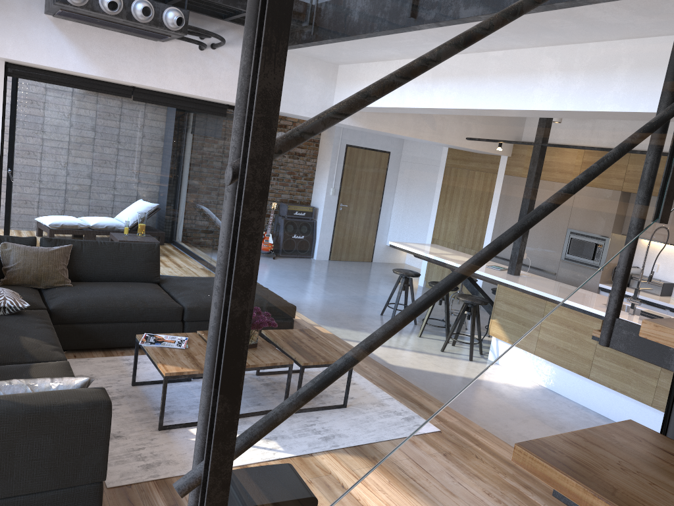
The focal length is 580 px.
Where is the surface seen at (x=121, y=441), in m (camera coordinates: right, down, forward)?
(-1.16, 0.96, 3.14)

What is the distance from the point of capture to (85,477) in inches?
92.7

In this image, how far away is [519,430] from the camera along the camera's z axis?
459 cm

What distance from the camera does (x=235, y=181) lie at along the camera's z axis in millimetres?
619

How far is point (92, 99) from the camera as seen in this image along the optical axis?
6.19 metres

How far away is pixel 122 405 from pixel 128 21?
3.02m

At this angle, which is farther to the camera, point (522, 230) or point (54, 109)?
point (54, 109)

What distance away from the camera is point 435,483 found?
10.6 feet

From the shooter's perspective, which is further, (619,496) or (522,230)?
(522,230)

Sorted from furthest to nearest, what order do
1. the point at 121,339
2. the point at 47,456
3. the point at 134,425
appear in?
the point at 121,339, the point at 134,425, the point at 47,456

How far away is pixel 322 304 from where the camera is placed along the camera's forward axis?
69cm

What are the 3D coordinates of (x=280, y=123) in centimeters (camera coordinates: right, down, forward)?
(-6, -14, 61)

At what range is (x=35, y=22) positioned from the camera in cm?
487

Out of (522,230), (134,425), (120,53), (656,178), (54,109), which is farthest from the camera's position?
(54,109)

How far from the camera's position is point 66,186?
630 cm

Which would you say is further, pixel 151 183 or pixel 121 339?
pixel 151 183

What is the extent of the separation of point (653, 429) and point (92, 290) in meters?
4.64

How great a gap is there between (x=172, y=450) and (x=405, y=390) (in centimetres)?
266

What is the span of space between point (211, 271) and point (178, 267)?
1.25 feet

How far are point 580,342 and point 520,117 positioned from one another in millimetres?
4980

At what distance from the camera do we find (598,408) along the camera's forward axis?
17.1ft

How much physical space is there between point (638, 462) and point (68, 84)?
5.88 metres

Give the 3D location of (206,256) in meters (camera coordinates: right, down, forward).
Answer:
(-1.53, -0.06, 6.85)
